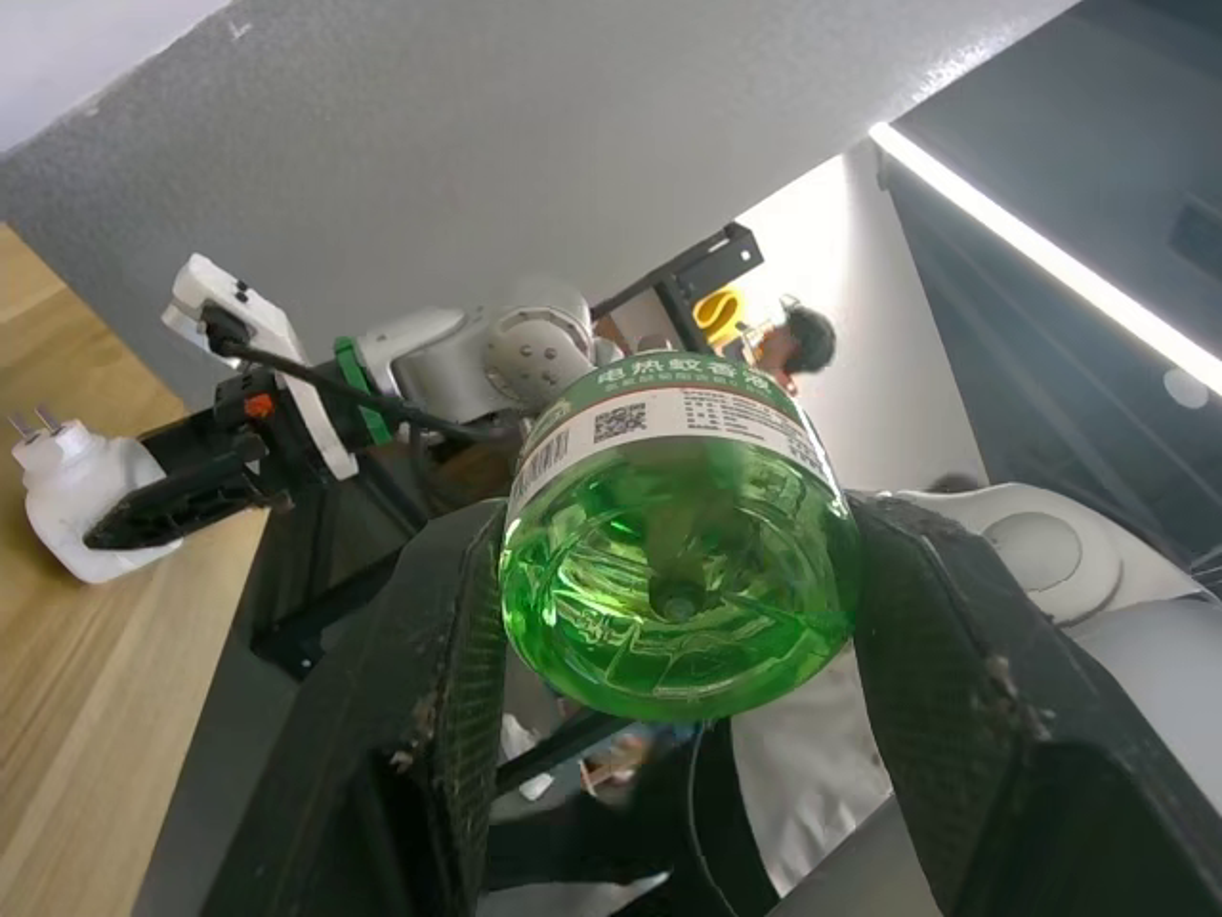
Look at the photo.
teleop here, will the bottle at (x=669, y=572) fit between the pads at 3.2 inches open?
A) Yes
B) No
A) Yes
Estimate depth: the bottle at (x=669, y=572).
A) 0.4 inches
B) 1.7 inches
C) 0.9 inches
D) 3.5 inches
D) 3.5 inches
